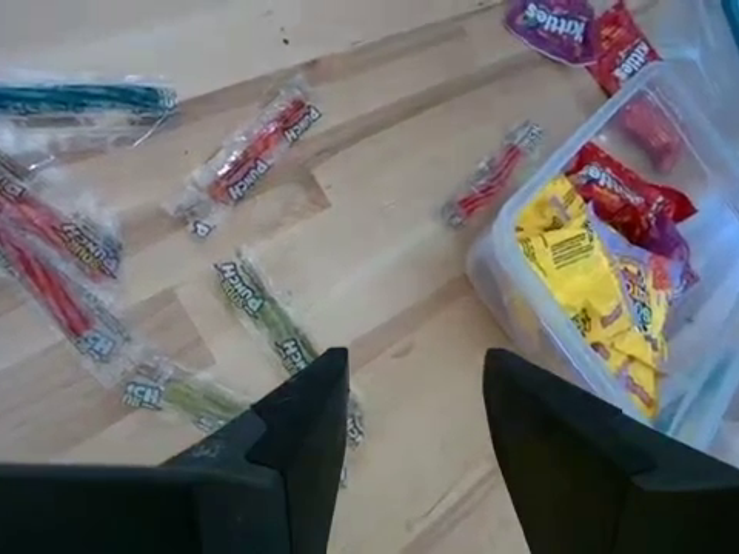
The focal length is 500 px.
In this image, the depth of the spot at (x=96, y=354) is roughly 22cm.
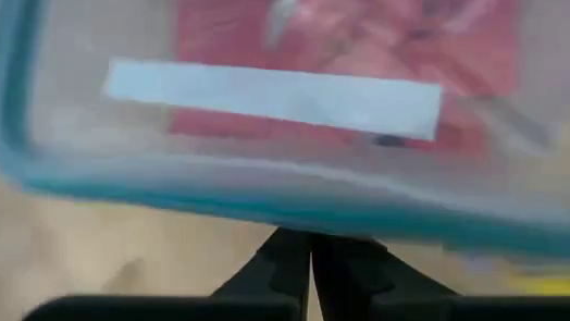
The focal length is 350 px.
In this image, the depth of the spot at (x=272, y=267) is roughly 7cm.
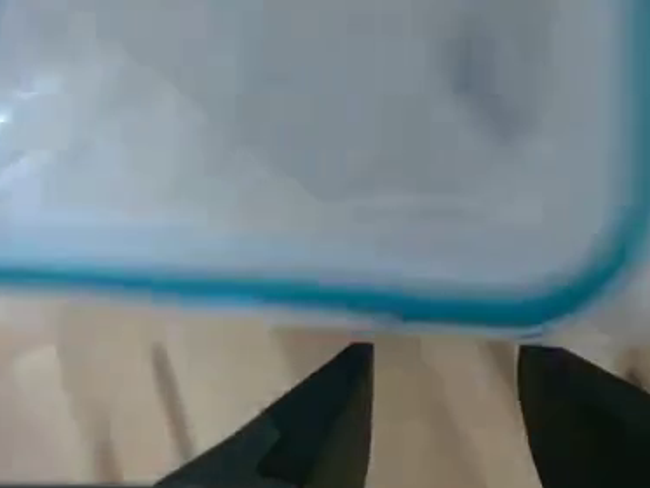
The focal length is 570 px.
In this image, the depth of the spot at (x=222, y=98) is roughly 21cm.
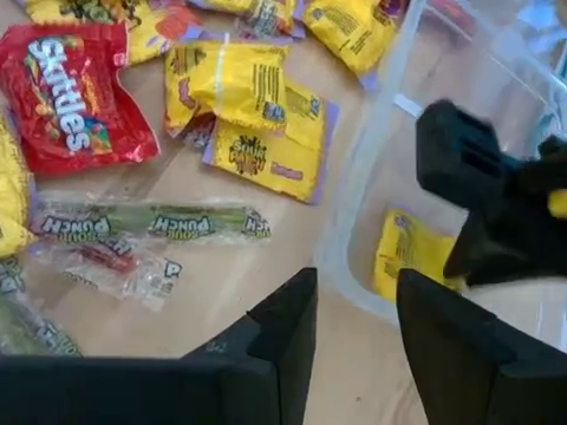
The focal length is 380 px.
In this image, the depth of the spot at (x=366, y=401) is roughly 25cm.
